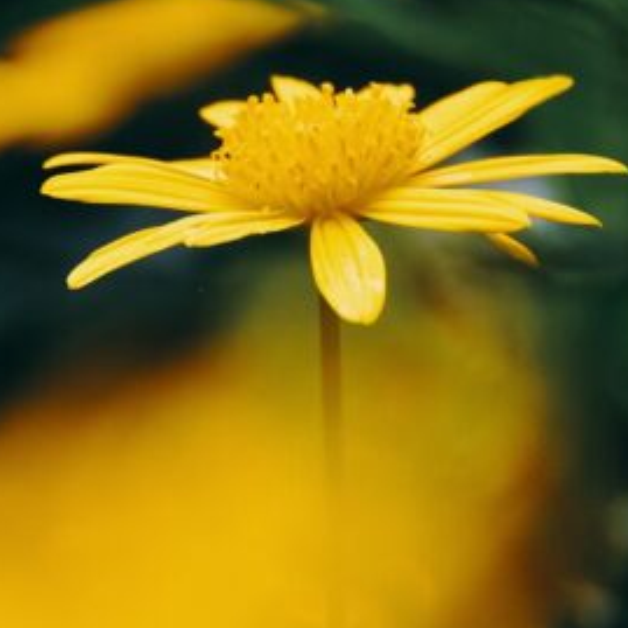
How long is the flower disc florets near (321, 148)?
1.8 cm

Estimate which is larger: the yellow flower near (332, 180) or the yellow petal near (514, 169).
Options: the yellow flower | the yellow petal
the yellow flower

depth of the flower disc florets near (321, 148)
Options: 50.2 cm | 24.1 cm
24.1 cm

